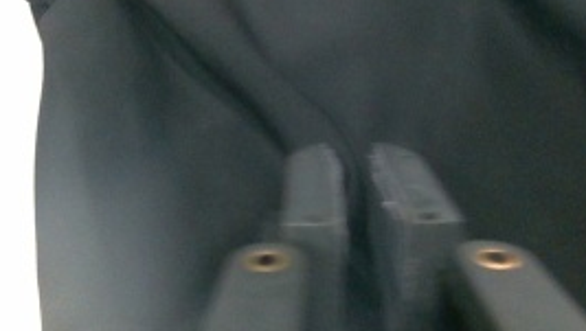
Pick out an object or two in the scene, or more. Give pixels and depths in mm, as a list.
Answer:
- cloth (459, 36): 155 mm

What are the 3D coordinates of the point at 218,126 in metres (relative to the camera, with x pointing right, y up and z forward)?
(-0.024, 0.013, 0.156)

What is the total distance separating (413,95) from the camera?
0.497 feet

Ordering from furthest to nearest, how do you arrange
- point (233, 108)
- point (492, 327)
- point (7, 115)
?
point (233, 108) → point (7, 115) → point (492, 327)

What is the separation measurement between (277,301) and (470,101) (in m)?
0.107

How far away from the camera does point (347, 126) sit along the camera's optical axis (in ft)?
0.487

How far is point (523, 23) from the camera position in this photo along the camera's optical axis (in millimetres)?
144

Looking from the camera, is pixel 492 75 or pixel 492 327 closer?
pixel 492 327

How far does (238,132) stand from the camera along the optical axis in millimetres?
154

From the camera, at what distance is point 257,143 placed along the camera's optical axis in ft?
0.496

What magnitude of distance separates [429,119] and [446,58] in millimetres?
24

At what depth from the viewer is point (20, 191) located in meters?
0.114

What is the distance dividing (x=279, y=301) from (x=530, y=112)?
0.360 feet

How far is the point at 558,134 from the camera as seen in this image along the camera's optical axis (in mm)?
133

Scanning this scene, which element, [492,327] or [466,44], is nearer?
[492,327]

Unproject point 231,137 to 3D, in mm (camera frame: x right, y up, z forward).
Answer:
(-19, 9, 153)

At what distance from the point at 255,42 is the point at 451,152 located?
2.96 inches

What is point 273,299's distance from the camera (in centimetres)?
6.3
